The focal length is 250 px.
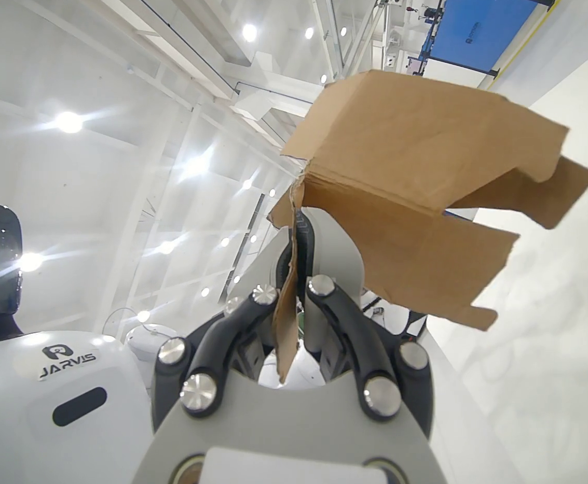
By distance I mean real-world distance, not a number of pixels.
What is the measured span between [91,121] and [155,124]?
841 millimetres

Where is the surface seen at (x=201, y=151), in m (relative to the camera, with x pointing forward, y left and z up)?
(4.290, 1.607, 1.613)

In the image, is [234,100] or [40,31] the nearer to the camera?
[40,31]

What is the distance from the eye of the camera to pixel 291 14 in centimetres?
430.5

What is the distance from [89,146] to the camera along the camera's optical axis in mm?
2909

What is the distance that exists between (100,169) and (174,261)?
2219mm

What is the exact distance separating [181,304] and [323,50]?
650.0 cm

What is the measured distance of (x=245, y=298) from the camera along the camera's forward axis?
87mm

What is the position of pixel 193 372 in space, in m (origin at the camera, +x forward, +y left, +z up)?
(0.065, 0.026, -0.034)

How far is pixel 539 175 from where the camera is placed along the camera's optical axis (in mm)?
111

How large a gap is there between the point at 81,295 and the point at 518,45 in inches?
286.49

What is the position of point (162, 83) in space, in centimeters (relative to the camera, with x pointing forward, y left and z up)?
(331.4, 186.6, 227.4)

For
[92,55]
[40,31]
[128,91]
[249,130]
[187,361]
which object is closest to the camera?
[187,361]

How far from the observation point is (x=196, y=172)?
438.5 centimetres

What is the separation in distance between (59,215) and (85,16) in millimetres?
2322

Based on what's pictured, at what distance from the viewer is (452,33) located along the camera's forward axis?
11.093 ft

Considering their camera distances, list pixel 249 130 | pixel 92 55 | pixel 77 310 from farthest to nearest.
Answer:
1. pixel 249 130
2. pixel 77 310
3. pixel 92 55

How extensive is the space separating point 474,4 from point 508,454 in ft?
15.226

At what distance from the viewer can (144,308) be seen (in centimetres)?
464.4

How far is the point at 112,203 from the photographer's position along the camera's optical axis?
3.418m

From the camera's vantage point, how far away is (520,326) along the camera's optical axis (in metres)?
0.345

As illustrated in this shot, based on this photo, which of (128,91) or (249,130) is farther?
(249,130)
